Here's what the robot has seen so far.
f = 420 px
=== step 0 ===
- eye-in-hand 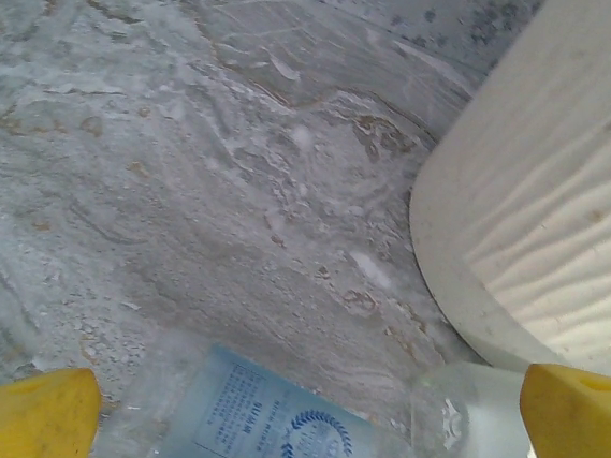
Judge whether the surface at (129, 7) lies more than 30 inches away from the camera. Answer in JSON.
{"result": false}
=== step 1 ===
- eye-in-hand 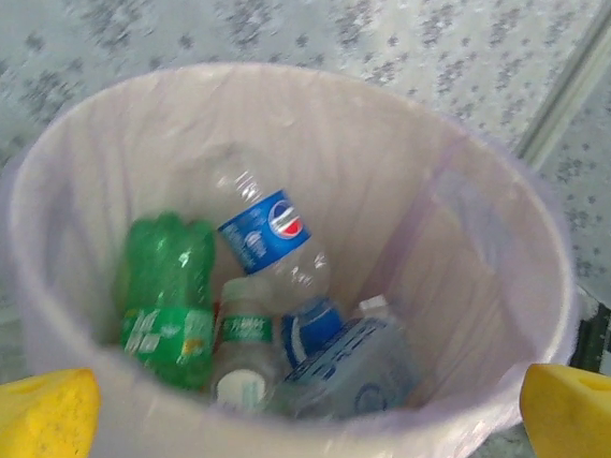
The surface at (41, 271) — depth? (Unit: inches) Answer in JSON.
{"result_in": 5.6}
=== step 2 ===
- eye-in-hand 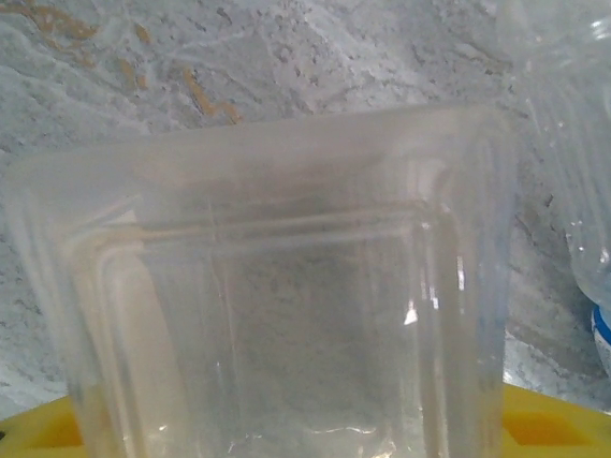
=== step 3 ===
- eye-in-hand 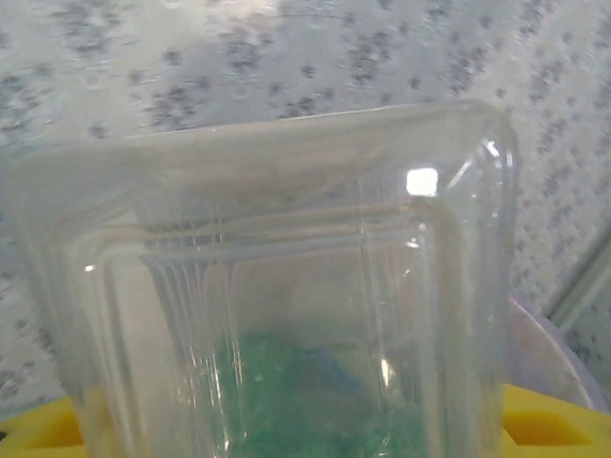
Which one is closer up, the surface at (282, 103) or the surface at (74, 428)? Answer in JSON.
{"result": "surface at (74, 428)"}
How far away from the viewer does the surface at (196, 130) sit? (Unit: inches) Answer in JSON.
{"result_in": 14.6}
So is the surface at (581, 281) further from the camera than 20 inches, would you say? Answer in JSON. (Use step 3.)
{"result": true}
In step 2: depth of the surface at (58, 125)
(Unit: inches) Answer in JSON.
{"result_in": 3.8}
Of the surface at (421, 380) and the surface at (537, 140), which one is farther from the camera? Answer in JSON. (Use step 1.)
{"result": "surface at (537, 140)"}
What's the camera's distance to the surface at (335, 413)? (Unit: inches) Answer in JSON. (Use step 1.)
{"result_in": 9.7}
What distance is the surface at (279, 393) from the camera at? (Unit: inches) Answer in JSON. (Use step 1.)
{"result_in": 10.6}
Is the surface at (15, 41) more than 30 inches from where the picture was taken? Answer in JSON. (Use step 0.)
{"result": false}
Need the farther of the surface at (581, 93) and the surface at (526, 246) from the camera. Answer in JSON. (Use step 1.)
{"result": "surface at (581, 93)"}
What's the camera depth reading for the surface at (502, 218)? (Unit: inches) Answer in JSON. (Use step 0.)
{"result_in": 8.4}
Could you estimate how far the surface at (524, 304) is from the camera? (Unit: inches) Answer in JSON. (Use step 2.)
{"result_in": 4.3}
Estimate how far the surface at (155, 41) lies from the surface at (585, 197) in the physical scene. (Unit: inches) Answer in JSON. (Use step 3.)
{"result_in": 25.3}
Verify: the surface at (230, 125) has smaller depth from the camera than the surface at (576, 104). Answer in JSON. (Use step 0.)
{"result": false}
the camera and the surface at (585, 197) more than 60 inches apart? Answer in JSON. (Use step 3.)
{"result": false}
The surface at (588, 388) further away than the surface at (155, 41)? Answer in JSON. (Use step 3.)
{"result": false}
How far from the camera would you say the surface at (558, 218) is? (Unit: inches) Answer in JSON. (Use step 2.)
{"result_in": 4.1}
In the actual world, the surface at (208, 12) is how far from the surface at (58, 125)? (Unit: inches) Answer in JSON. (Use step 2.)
{"result_in": 1.7}
